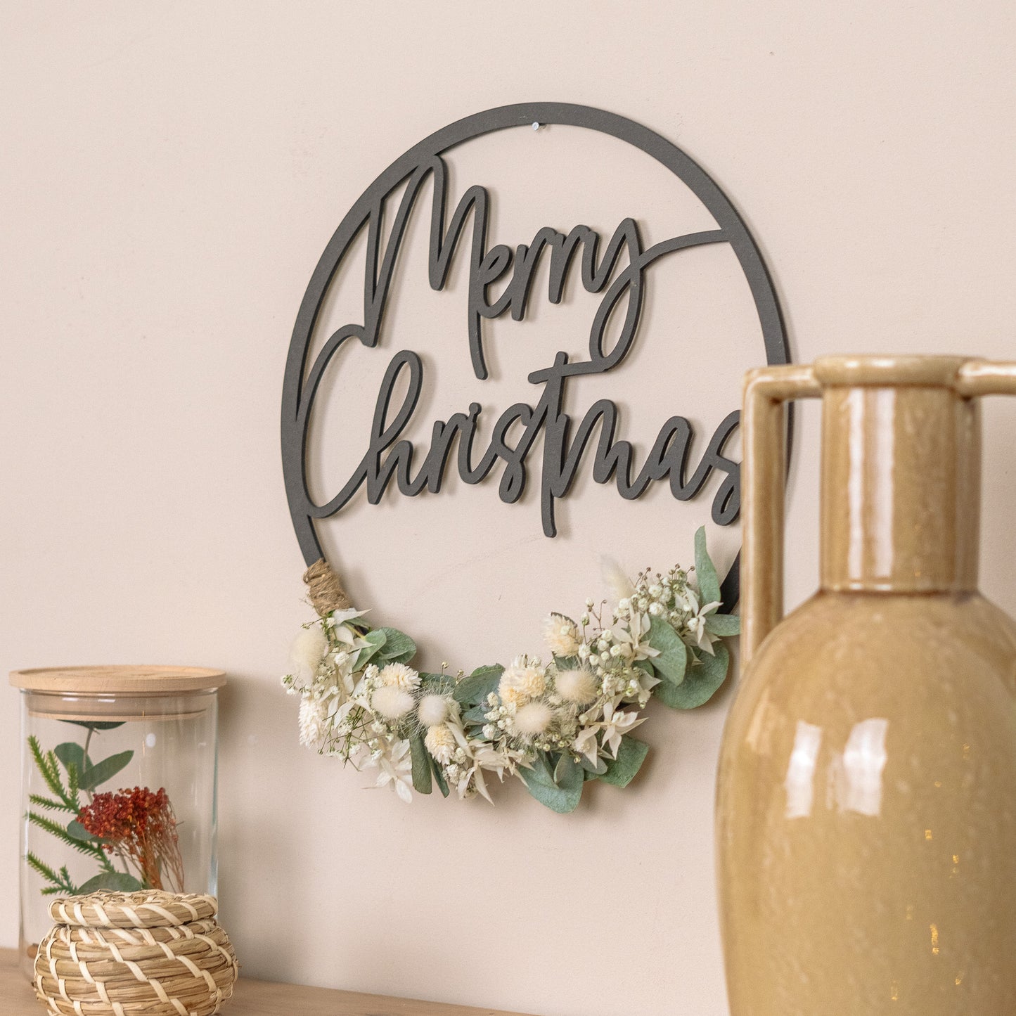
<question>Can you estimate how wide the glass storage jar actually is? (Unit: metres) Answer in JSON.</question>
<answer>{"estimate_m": 0.093}</answer>
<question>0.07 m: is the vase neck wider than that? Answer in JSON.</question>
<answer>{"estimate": false}</answer>
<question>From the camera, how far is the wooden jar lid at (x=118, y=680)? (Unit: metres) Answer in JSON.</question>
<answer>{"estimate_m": 0.778}</answer>
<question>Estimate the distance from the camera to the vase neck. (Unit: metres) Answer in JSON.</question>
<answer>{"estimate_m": 0.577}</answer>
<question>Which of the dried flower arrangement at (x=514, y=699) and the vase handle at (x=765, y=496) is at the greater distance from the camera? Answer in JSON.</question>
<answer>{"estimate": "dried flower arrangement"}</answer>
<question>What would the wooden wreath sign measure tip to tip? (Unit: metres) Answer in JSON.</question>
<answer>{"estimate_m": 0.303}</answer>
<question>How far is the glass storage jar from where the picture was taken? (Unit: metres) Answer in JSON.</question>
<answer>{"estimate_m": 0.800}</answer>
